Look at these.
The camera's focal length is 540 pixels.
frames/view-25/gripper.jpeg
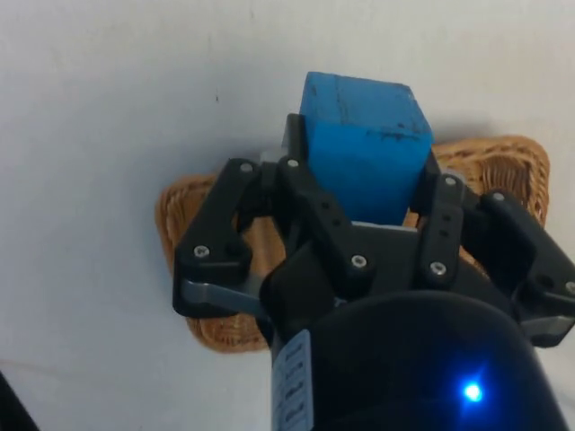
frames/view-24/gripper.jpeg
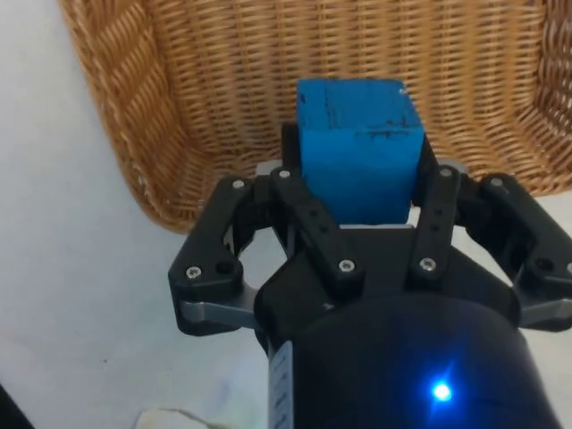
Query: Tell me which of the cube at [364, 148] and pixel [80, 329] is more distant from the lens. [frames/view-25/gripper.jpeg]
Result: Pixel [80, 329].
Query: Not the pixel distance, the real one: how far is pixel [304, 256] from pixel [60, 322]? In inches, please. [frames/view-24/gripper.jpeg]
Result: 17.1in.
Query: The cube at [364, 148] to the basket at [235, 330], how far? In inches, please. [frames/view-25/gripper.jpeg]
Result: 13.4in.
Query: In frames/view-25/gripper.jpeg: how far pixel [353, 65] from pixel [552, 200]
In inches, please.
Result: 8.8in.
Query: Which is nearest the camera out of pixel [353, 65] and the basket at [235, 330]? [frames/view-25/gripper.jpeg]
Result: Pixel [353, 65].
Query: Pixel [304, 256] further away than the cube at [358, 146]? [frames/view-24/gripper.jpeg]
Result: No.
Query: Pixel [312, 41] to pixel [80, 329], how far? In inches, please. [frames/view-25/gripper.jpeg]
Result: 14.8in.
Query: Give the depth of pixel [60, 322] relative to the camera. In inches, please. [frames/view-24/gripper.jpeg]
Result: 20.3in.
